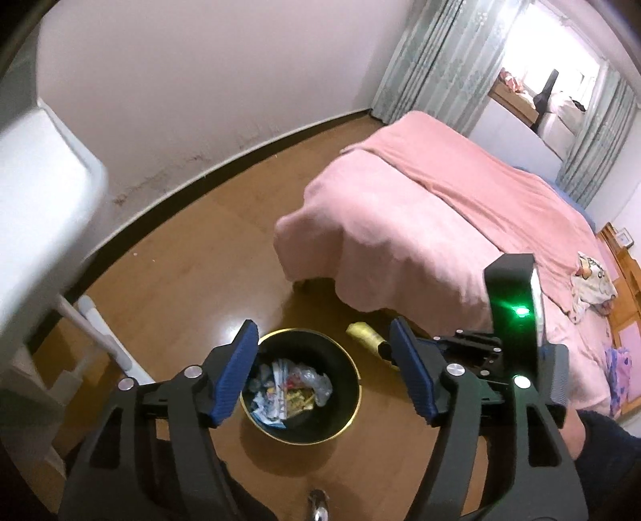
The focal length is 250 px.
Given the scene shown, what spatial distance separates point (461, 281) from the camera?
46.5 centimetres

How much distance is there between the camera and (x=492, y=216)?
0.792 meters

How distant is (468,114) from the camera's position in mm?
1851

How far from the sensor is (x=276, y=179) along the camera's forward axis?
3.930 ft

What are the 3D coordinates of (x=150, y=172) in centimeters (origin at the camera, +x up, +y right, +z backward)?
(29.6, -57.7, -64.2)

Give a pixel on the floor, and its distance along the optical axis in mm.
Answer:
[208, 265], 793 mm

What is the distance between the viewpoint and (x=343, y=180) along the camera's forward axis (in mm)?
539

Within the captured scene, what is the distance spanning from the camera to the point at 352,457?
1.771 feet

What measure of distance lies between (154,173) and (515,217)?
5.084 feet

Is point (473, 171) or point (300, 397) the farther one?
point (473, 171)

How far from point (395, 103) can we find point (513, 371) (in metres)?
2.824

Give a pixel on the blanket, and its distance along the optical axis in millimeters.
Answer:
(421, 225), 525 millimeters

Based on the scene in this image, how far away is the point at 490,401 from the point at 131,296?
88.5cm

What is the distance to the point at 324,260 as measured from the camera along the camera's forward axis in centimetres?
54.2

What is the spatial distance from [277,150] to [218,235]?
28.92 inches

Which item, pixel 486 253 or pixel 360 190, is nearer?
pixel 360 190

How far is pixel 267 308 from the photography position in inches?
30.23

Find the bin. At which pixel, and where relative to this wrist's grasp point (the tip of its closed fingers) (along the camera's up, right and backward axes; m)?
(353,385), offset (-0.231, 0.067, -0.343)

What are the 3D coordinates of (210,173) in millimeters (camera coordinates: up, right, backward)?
(376, -481, -944)

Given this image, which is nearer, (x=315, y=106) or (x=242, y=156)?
(x=242, y=156)
